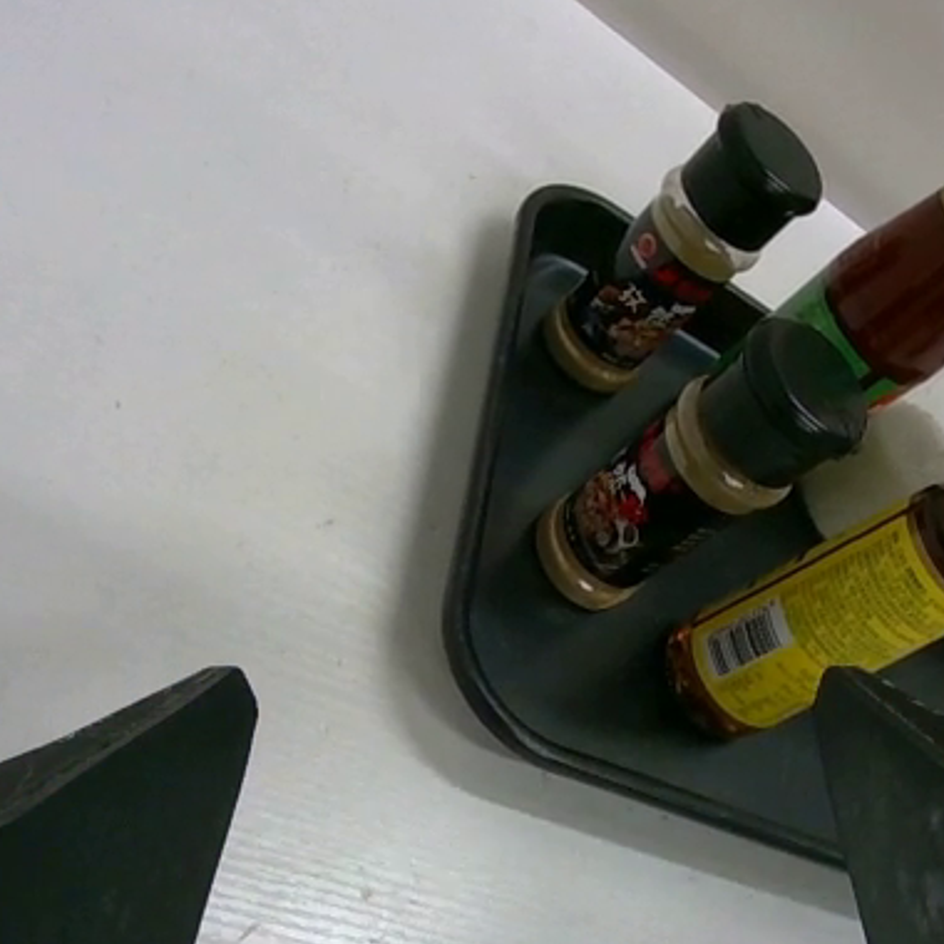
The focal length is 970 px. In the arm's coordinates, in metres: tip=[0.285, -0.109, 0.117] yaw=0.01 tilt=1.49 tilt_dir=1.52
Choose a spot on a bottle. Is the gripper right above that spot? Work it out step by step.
Bottle: pixel (753, 177)
Spot straight below the gripper: (270, 865)
Gap right in the image ≈ 0.074 m
Gap up in the image ≈ 0.191 m
Image right, in the arm's axes = (cos(yaw), sin(yaw)) = (cos(0.01), sin(0.01)) = (1.000, 0.010)
Image up, in the arm's axes = (-sin(yaw), cos(yaw)) = (-0.010, 1.000)
Move = gap right × image right + gap up × image up = 0.074 × (1.000, 0.010) + 0.191 × (-0.010, 1.000) = (0.072, 0.192) m
New position = tip + move = (0.285, -0.109) + (0.072, 0.192) = (0.357, 0.083) m
Length of the move = √(0.072² + 0.192²) = 0.205 m
Lined up (within 0.02 m)? 0.205 ≥ 0.02, so no
